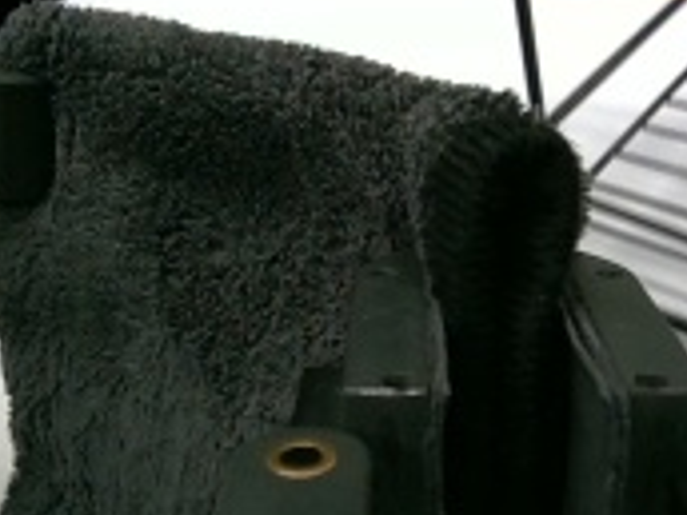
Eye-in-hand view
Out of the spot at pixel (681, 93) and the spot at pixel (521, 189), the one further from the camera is the spot at pixel (681, 93).
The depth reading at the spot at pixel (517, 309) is 9.1 centimetres.
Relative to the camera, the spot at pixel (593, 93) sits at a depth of 38.2 centimetres.
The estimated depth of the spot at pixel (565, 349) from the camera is 9.1 centimetres.
